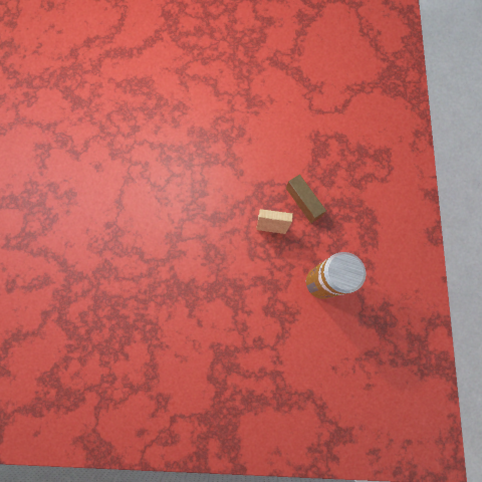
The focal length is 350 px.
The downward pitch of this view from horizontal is 77°.
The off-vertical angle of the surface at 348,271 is 90°.
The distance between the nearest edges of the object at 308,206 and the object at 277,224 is 0.038 m.
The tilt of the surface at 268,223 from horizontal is 89°.
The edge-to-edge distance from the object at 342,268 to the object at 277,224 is 0.074 m.
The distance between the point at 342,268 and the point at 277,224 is 0.136 m.
